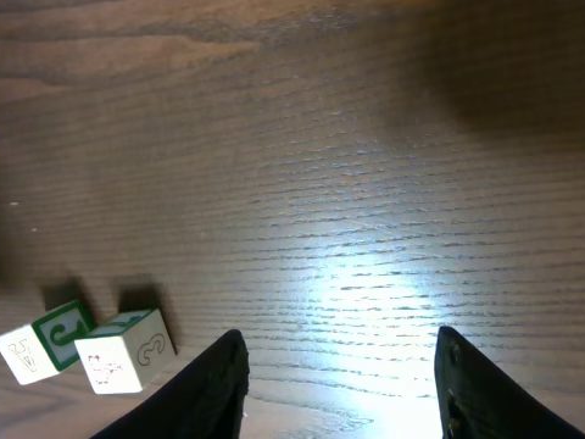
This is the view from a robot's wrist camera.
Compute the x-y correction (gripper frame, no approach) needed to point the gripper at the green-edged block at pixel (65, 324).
14.4 cm left / 6.8 cm down
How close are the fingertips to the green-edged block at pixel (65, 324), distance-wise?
18.5 cm
